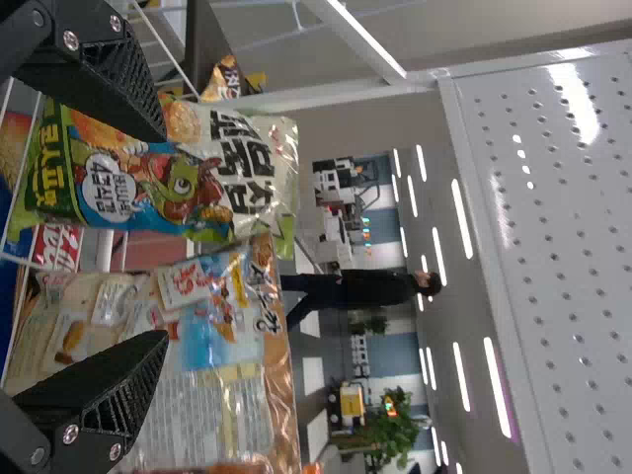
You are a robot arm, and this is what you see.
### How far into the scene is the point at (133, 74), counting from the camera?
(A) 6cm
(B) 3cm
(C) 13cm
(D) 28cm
C

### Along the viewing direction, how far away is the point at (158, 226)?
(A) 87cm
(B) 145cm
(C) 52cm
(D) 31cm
D

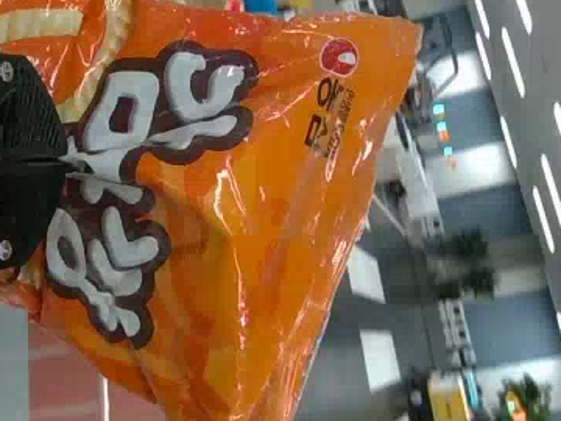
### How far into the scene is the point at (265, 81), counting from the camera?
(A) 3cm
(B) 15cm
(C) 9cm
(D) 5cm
B

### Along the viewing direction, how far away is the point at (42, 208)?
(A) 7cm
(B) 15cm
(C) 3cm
B

